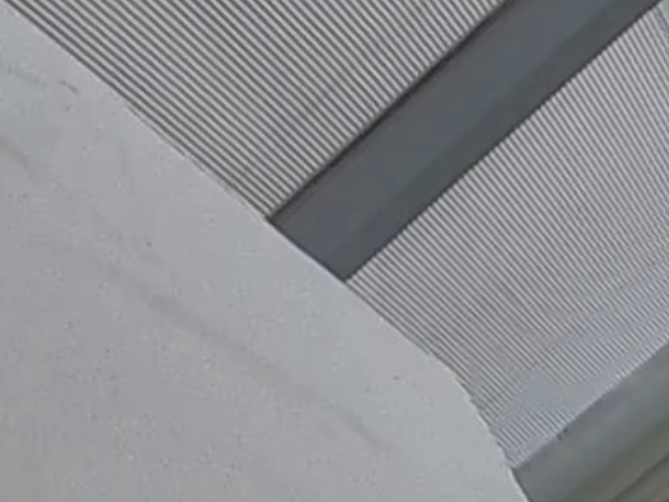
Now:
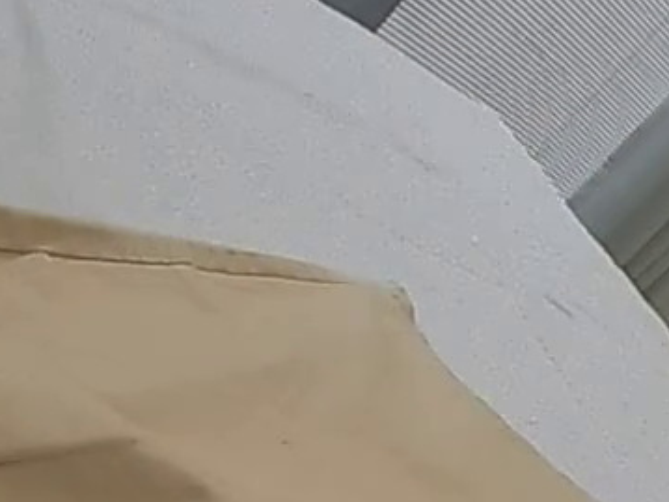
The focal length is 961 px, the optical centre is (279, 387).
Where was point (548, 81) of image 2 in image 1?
[514, 336]
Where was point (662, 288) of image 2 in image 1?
out of view
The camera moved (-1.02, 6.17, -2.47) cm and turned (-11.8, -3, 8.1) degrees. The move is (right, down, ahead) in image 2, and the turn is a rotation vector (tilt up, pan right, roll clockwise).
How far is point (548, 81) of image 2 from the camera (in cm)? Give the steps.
In image 1: (514, 336)
Lens distortion: too large to triangulate
Estimated depth ≈ 169.4 cm
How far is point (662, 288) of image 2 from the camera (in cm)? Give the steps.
In image 1: out of view, so can't triangulate
Estimated depth ≈ 202.4 cm
